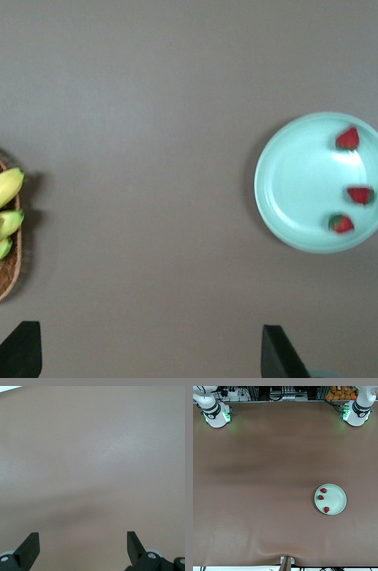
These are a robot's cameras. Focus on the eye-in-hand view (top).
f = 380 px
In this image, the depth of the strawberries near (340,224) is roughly 0.551 m.
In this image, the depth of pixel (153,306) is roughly 0.609 m.
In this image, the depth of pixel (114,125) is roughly 0.581 m.
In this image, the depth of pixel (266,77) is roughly 0.559 m.
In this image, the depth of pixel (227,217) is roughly 0.586 m.
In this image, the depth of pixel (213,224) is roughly 0.588 m.
